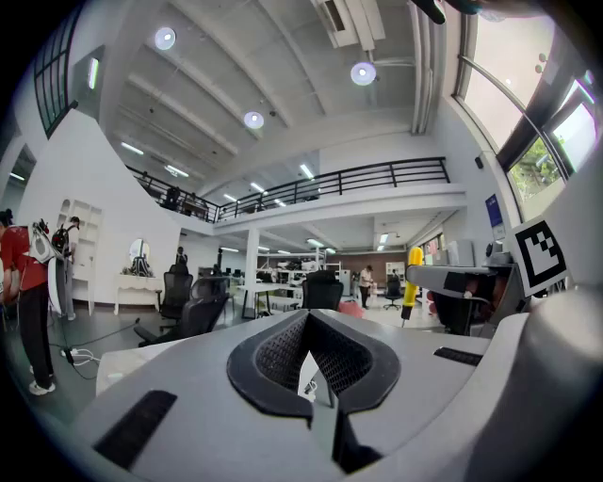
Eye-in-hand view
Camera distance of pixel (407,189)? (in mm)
2423 mm.

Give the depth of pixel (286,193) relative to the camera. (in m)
4.053 m.

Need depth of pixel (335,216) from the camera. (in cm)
300.7 cm.

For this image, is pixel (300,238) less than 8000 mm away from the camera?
Yep.

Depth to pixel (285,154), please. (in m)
4.165 m.

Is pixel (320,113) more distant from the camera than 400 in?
Nope.

